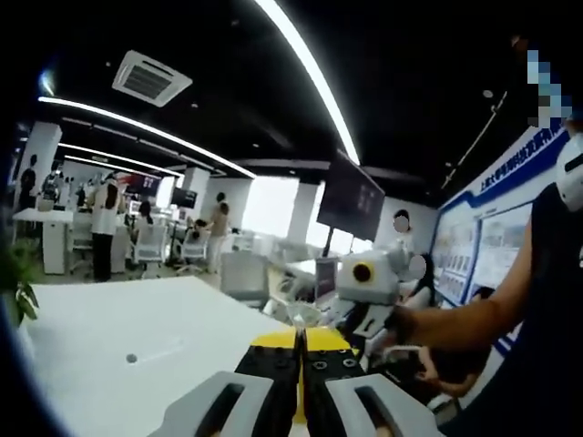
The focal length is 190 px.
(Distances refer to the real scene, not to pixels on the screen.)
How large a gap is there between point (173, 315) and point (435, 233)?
4.60 m

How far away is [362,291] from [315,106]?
261.2cm

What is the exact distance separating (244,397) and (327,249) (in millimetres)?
1029

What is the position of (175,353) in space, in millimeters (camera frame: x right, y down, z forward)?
(-403, 370, 437)

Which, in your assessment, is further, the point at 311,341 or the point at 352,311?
the point at 352,311

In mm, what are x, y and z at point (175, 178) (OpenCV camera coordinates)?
(-4332, -2044, 5391)

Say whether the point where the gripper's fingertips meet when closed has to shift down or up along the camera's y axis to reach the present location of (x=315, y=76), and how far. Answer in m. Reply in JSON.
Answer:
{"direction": "up", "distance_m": 1.396}

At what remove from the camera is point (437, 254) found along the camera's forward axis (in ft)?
10.14

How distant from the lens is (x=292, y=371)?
0.210ft

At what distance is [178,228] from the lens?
3.16 metres

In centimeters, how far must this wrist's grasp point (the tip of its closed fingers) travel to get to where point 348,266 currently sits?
11.9

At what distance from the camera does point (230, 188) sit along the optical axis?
573.7cm

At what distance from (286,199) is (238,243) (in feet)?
6.01

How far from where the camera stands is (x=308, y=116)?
94.31 inches

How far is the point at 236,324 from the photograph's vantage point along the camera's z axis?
760 millimetres

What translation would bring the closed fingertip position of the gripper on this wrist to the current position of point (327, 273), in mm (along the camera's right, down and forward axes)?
(147, 144, 920)

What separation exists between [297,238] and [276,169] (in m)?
2.04

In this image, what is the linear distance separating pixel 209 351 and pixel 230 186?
234.32 inches

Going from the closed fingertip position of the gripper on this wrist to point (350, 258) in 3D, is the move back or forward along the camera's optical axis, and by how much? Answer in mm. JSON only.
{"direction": "forward", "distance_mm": 102}

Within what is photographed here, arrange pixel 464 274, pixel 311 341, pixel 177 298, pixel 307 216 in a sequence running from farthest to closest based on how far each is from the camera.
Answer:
pixel 307 216 → pixel 464 274 → pixel 177 298 → pixel 311 341

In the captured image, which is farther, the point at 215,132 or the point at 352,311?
the point at 215,132

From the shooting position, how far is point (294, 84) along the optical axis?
168.3 cm

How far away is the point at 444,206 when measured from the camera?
10.799 feet

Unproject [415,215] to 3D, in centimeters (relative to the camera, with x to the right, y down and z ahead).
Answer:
(266.7, -53.3, 391.2)

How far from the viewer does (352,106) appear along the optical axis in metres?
1.89

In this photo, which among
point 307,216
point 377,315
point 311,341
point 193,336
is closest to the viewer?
point 311,341
